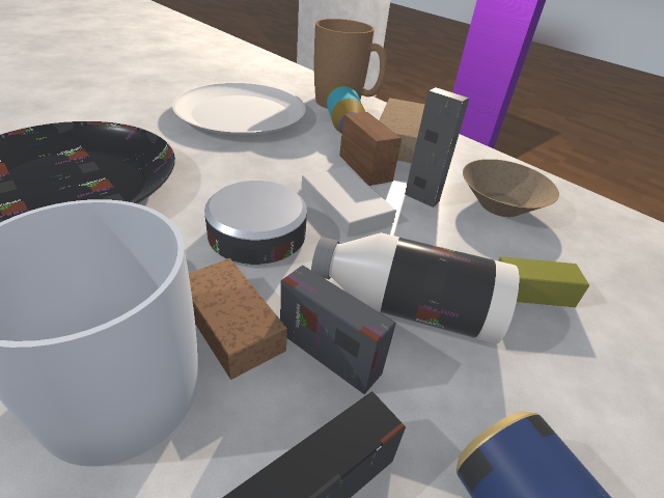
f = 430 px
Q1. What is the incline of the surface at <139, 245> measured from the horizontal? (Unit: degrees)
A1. 89 degrees.

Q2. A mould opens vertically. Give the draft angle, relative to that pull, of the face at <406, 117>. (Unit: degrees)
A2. 90 degrees.

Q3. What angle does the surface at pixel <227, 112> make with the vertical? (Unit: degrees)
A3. 90 degrees.

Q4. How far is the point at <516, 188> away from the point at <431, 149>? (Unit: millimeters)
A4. 123 millimetres.

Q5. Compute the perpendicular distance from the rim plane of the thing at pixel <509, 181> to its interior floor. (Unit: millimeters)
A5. 27 millimetres.

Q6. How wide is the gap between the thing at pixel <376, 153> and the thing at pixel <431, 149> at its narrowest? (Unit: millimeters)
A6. 23 millimetres.

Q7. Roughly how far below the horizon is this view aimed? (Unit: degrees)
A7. 39 degrees.

